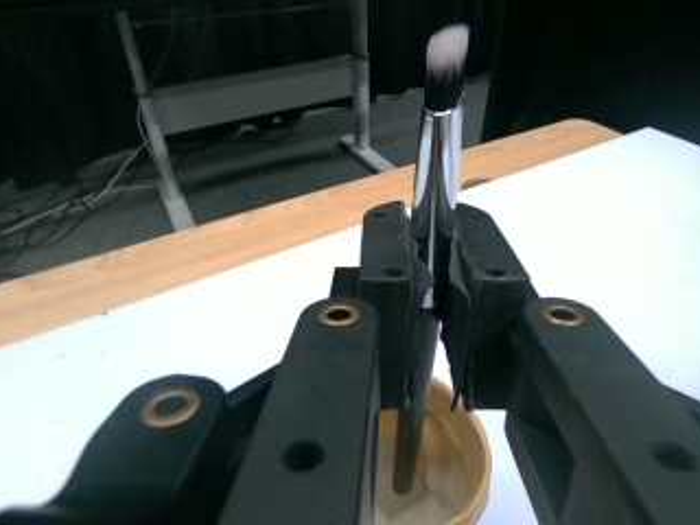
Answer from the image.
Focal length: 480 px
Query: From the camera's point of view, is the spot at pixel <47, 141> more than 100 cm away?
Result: Yes.
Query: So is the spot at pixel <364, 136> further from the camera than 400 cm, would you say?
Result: No.
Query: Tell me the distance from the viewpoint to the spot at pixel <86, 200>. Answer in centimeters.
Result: Around 176 cm.
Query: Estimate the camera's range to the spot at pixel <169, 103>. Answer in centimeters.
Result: Around 154 cm.
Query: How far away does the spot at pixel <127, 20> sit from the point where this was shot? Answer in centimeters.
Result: Around 132 cm.
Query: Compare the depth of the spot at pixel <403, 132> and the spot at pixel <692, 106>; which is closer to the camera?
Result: The spot at pixel <692, 106>.
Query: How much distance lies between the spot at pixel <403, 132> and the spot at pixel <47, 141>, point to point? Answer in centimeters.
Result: Around 134 cm.
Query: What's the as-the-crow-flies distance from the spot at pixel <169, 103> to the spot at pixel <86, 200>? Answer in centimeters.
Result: Around 52 cm.
